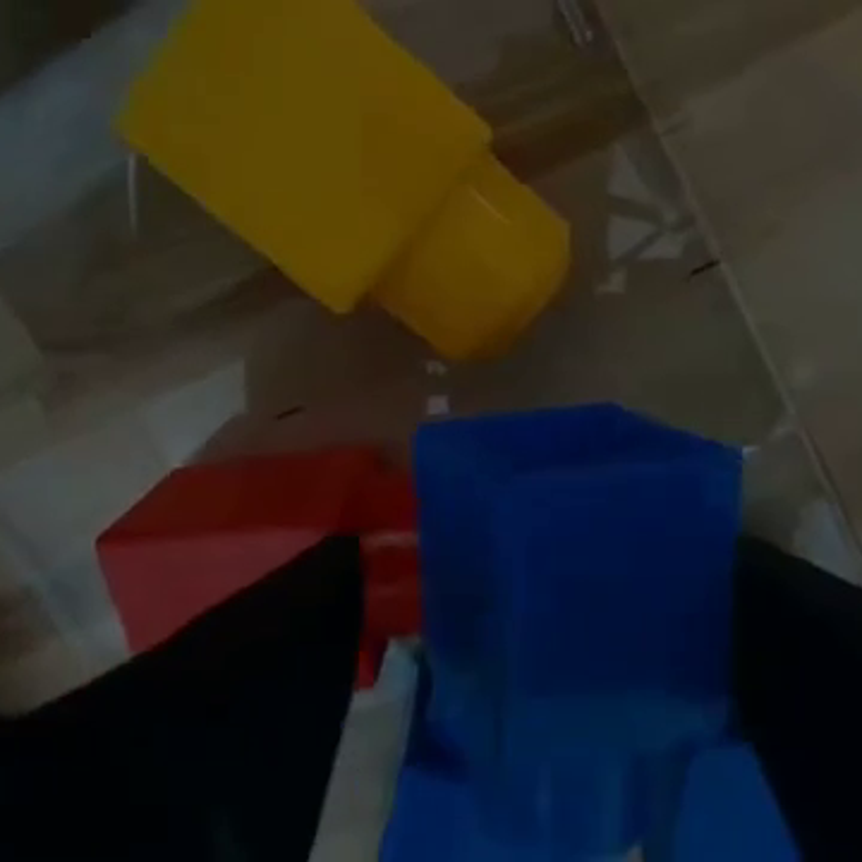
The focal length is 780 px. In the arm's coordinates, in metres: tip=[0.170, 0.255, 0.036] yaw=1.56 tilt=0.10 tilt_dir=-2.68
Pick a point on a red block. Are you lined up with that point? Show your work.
Red block: pixel (223, 563)
Where the gripper would land: (551, 573)
Error right in the image ≈ -0.049 m
Error up in the image ≈ -0.001 m
Image right, in the arm's axes = (cos(yaw), sin(yaw)) = (cos(1.56), sin(1.56)) = (0.011, 1.000)
Image up, in the arm's axes = (-sin(yaw), cos(yaw)) = (-1.000, 0.011)
Move = error right × image right + error up × image up = -0.049 × (0.011, 1.000) + (-0.001) × (-1.000, 0.011) = (0.000, -0.049) m
Target = tip + move = (0.170, 0.255) + (0.000, -0.049) = (0.170, 0.206) m
Length of the move = √(0.000² + (-0.049)²) = 0.049 m
Lined up (within 0.02 m)? 0.049 ≥ 0.02, so no
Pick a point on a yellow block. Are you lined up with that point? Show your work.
Yellow block: pixel (343, 154)
Where the gripper would land: (551, 573)
Error right in the image ≈ -0.027 m
Error up in the image ≈ 0.057 m
Image right, in the arm's axes = (cos(yaw), sin(yaw)) = (cos(1.56), sin(1.56)) = (0.011, 1.000)
Image up, in the arm's axes = (-sin(yaw), cos(yaw)) = (-1.000, 0.011)
Move = error right × image right + error up × image up = -0.027 × (0.011, 1.000) + 0.057 × (-1.000, 0.011) = (-0.057, -0.026) m
Target = tip + move = (0.170, 0.255) + (-0.057, -0.026) = (0.113, 0.229) m
Length of the move = √((-0.057)² + (-0.026)²) = 0.063 m
Lined up (within 0.02 m)? 0.063 ≥ 0.02, so no
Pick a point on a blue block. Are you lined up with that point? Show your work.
Blue block: pixel (583, 575)
Where the gripper would land: (551, 573)
Error right in the image ≈ 0.003 m
Error up in the image ≈ 0.010 m
Image right, in the arm's axes = (cos(yaw), sin(yaw)) = (cos(1.56), sin(1.56)) = (0.011, 1.000)
Image up, in the arm's axes = (-sin(yaw), cos(yaw)) = (-1.000, 0.011)
Move = error right × image right + error up × image up = 0.003 × (0.011, 1.000) + 0.010 × (-1.000, 0.011) = (-0.010, 0.003) m
Target = tip + move = (0.170, 0.255) + (-0.010, 0.003) = (0.160, 0.258) m
Length of the move = √((-0.010)² + 0.003²) = 0.010 m
Lined up (within 0.02 m)? 0.010 < 0.02, so yes
